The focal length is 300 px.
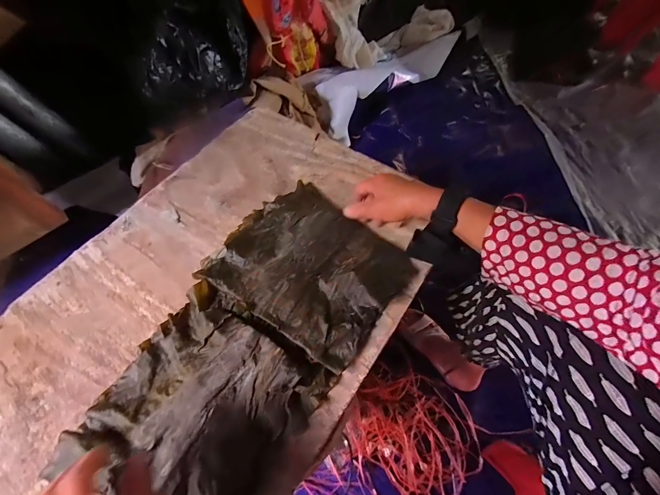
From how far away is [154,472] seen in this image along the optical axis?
313mm

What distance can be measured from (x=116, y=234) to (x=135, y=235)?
0.094 ft

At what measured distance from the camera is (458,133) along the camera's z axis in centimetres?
120.9

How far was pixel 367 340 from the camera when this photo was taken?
388mm

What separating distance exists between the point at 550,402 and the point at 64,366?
0.594m

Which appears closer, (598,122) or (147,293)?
(147,293)

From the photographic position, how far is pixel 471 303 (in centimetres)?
50.3

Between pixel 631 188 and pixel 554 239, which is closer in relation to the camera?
pixel 554 239

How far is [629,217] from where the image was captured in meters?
0.909

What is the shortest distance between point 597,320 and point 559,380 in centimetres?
9.9

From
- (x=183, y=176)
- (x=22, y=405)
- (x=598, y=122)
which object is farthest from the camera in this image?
(x=598, y=122)

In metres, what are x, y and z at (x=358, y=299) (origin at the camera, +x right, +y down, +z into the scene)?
(0.036, 0.067, 0.389)

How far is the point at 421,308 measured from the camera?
807 millimetres

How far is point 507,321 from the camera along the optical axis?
0.377m

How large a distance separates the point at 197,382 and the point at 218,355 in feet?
0.117

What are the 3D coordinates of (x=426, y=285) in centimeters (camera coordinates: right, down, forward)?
(27.0, 10.7, 84.3)

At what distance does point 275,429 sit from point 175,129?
2.662 feet

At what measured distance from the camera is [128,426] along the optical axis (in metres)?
0.332

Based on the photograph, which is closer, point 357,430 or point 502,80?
point 357,430

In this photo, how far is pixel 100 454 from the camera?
0.253m

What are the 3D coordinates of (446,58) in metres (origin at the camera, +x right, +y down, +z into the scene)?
(0.511, -0.827, 1.323)

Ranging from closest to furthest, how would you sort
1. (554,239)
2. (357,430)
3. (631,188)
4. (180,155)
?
(554,239) < (357,430) < (180,155) < (631,188)

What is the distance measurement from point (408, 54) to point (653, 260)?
134.2 centimetres
